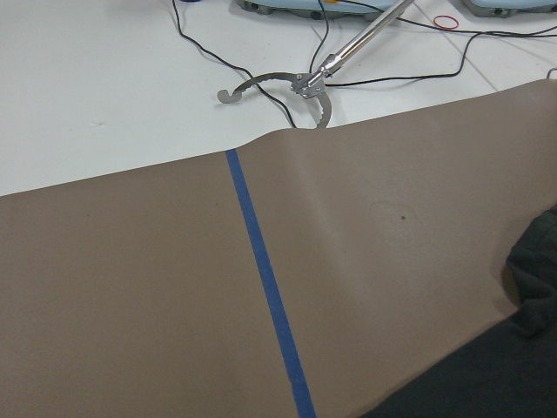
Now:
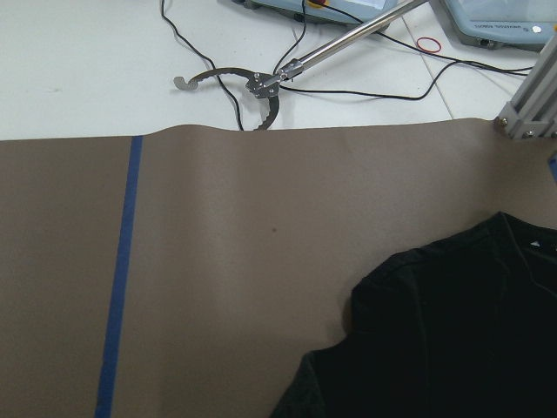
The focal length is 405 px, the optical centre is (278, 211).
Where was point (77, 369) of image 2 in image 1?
[268, 393]
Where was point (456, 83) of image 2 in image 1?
[485, 54]
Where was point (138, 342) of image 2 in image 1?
[318, 353]
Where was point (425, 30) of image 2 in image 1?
[437, 8]
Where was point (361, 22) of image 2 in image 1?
[380, 10]
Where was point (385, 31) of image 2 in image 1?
[402, 15]
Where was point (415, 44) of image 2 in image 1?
[433, 24]
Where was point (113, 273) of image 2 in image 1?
[264, 289]
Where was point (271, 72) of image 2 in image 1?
[308, 72]
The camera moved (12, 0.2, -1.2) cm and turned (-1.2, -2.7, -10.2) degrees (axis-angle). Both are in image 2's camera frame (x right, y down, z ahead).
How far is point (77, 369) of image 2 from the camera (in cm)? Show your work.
In image 1: (268, 393)
Lens distortion: small
With the camera's turn undone = (268, 393) rotated by (1.2, 2.7, 10.2) degrees = (256, 380)
Disparity in x = 256 - 77 = 179 px
Pixels from centre = 256 - 278 = -22 px
Depth = (focal length * move right - pixels from centre * move ahead) / disparity = (405 * 12 - (-22) * (-1.2)) / 179 = (4860 - 26.4) / 179 = 4833.6 / 179 = 27.0 cm
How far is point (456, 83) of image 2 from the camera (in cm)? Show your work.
In image 1: (485, 54)
Lens distortion: small
With the camera's turn undone = (485, 54) rotated by (1.2, 2.7, 10.2) degrees = (538, 82)
Disparity in x = 538 - 456 = 82 px
Pixels from centre = 538 - 278 = 260 px
Depth = (focal length * move right - pixels from centre * move ahead) / disparity = (405 * 12 - 260 * (-1.2)) / 82 = (4860 - (-312)) / 82 = 5172 / 82 = 63.1 cm
